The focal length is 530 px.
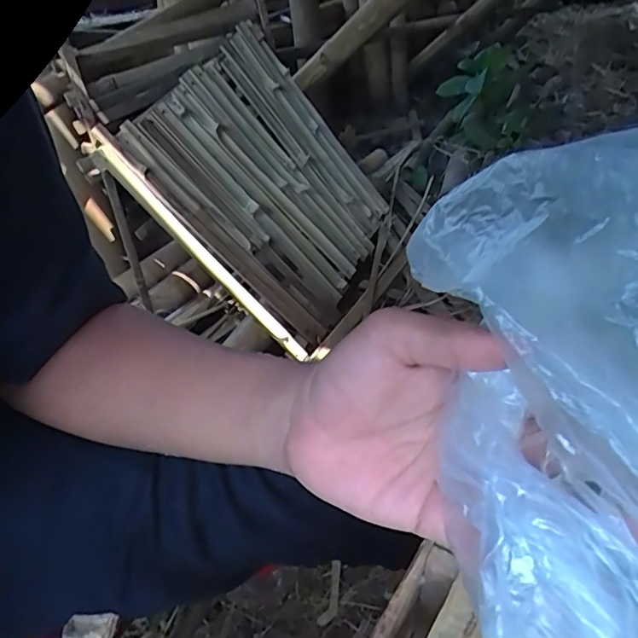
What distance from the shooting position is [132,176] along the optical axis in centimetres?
82.9

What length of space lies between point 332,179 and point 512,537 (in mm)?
1020

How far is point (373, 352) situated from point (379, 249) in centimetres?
95.0

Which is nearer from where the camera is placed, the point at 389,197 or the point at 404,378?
the point at 404,378

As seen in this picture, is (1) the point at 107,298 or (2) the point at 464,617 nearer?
(2) the point at 464,617

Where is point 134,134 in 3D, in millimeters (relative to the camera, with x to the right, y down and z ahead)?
(-293, -293, 839)

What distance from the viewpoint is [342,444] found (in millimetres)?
248

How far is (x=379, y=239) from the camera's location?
1.177 meters

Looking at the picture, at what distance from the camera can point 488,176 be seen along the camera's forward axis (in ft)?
0.608

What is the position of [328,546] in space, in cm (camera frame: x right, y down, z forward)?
(0.8, 18.6, 43.3)

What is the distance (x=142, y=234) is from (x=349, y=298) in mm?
427

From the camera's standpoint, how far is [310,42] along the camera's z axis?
146.2cm

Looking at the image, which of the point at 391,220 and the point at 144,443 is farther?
the point at 391,220

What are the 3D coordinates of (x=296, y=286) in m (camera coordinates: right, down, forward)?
(-0.044, -0.063, 1.021)

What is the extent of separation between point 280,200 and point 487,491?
35.35 inches

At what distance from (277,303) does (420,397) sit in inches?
29.29

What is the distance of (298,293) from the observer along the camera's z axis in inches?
40.16

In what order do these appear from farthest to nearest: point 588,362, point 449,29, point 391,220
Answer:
point 449,29 → point 391,220 → point 588,362

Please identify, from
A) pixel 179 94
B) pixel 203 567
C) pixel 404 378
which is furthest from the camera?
pixel 179 94

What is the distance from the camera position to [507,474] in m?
0.187

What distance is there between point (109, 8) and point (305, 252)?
1712 mm

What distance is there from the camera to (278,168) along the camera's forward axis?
1.027m

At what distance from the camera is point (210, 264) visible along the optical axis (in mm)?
913
